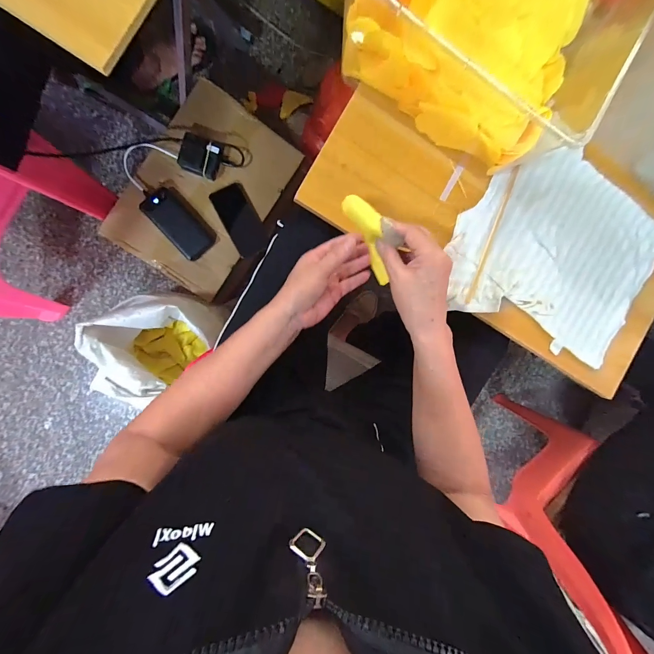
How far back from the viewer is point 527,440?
3.378 feet

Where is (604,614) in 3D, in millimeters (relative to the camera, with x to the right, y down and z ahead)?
(430, 445, 468)

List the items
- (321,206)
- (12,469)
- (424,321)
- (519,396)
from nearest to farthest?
(424,321) → (321,206) → (12,469) → (519,396)

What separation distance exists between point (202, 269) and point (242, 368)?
432 millimetres

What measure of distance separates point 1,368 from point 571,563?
1380 millimetres

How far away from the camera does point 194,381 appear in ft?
1.100

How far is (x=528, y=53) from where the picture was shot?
14.97 inches

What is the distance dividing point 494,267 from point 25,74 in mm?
832

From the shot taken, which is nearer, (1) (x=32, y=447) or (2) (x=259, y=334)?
(2) (x=259, y=334)

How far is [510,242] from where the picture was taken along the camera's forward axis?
0.458 m

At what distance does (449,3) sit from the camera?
350 mm

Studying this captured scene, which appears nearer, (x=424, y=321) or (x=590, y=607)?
(x=424, y=321)

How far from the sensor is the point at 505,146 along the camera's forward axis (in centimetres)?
39.3

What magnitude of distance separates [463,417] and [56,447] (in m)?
1.044

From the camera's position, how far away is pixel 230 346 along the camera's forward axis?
35.3 cm

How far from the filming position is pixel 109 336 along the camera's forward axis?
64.7cm

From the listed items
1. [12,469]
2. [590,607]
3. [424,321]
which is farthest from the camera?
[12,469]

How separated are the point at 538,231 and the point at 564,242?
47 millimetres

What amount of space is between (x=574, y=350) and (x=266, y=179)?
2.300ft

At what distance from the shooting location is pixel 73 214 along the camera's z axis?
795mm

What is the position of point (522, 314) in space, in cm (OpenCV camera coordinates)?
(29.9, -2.0, 46.3)

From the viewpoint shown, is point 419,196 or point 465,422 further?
point 419,196

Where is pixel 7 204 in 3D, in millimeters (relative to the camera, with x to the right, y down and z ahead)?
(-543, -209, 514)
